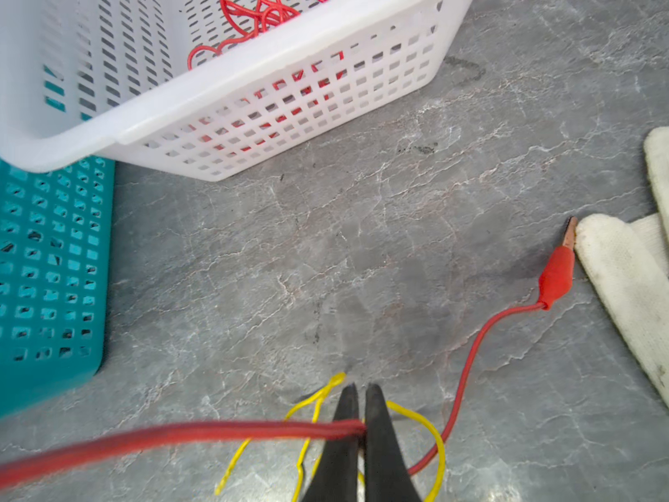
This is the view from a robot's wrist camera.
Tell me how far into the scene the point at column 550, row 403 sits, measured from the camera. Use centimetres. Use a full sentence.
The distance from the camera to the point at column 550, row 403 is 14.5 centimetres.
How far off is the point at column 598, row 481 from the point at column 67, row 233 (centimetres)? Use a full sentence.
Measured in 3D, the distance from the point at column 67, row 233 to the point at column 598, row 481 is 33.8 centimetres.
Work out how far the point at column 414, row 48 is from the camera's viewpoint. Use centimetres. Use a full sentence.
The camera sees the point at column 414, row 48 at a depth of 14.9 centimetres.
